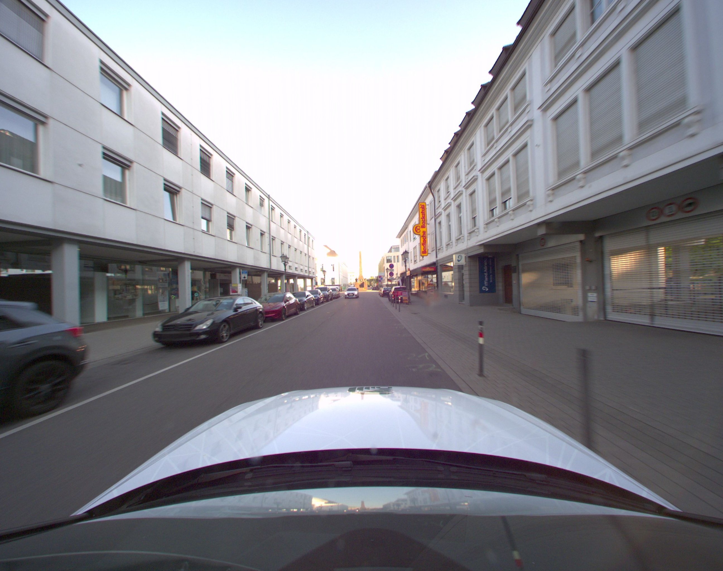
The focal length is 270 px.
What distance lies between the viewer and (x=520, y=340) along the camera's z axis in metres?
7.06

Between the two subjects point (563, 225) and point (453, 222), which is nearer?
point (563, 225)

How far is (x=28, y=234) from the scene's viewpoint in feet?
28.9

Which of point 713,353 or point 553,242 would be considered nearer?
point 713,353

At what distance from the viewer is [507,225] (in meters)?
12.9

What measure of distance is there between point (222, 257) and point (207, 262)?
96 cm

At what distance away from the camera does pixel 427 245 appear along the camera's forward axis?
1137 inches

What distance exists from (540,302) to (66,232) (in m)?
21.5

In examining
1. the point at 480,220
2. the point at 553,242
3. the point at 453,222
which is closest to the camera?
the point at 553,242

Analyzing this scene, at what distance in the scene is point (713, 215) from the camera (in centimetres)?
671

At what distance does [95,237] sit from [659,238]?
19.3 m

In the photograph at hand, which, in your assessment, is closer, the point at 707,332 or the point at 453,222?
the point at 707,332

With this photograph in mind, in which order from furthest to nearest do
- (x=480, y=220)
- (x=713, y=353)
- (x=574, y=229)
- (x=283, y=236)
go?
(x=283, y=236)
(x=480, y=220)
(x=574, y=229)
(x=713, y=353)

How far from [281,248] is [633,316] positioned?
32757 mm

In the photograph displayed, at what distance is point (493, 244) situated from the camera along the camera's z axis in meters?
15.6

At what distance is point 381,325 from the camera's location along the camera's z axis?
10.8 meters

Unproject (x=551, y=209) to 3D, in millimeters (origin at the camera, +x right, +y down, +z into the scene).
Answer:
(6702, -2663, 9796)

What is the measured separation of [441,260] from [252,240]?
1749cm

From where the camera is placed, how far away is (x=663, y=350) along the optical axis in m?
5.57

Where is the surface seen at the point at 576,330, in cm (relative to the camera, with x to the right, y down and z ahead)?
(631, 137, 814)

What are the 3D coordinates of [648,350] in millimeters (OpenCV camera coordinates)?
(5886, 1370, 5638)

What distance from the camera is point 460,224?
2009 cm

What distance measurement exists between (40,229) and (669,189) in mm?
18424
